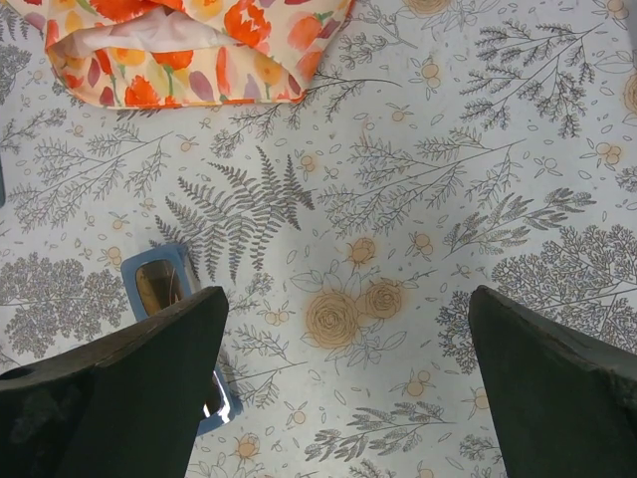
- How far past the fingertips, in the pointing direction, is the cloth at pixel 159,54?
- About 24.8 centimeters
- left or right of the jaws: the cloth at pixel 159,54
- Left
